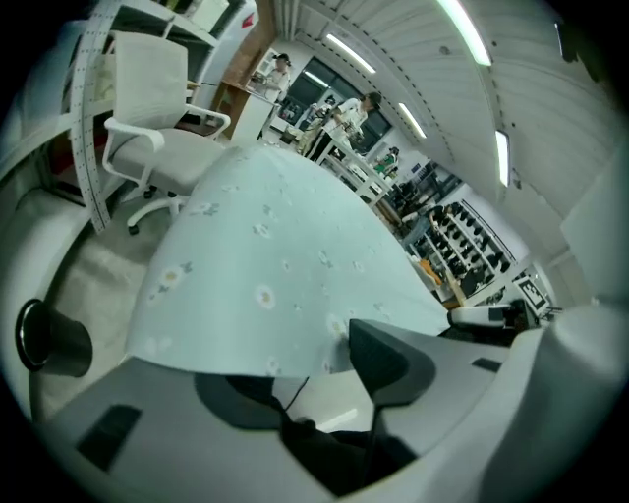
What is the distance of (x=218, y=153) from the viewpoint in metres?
0.601

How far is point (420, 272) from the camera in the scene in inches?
76.91

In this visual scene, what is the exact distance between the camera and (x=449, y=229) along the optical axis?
279.8cm

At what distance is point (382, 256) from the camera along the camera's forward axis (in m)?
0.249

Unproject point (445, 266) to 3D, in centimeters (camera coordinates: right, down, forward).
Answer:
(308.1, 39.7, 280.4)

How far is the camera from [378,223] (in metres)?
0.421

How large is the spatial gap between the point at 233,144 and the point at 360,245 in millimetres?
2365

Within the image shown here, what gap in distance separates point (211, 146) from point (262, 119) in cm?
185.4

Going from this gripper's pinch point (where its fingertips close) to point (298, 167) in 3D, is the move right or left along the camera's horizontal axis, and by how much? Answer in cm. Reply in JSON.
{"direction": "left", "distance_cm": 4.6}

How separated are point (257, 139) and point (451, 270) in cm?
504.2

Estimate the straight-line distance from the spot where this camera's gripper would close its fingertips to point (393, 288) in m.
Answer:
0.144

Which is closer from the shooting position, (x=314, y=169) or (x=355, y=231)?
(x=355, y=231)

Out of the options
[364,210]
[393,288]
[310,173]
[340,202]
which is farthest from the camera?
[364,210]

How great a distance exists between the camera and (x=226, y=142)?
1.574 metres

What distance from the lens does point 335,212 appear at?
0.219 meters

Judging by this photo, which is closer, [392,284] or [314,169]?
[392,284]

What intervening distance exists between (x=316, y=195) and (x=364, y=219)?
6.27 inches

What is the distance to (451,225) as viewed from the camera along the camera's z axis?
276.3 cm

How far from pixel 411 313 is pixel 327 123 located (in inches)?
83.19

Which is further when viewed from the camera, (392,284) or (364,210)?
(364,210)

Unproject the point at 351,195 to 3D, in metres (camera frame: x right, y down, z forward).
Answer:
(0.106, -0.159, 0.406)

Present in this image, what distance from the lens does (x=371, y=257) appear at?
20.4 cm

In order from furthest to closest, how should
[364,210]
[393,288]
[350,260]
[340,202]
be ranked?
[364,210]
[340,202]
[393,288]
[350,260]

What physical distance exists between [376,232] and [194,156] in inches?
30.85

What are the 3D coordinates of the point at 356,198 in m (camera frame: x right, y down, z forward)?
(0.124, -0.152, 0.418)

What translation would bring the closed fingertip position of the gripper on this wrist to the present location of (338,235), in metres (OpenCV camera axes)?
(0.021, -0.071, 0.068)
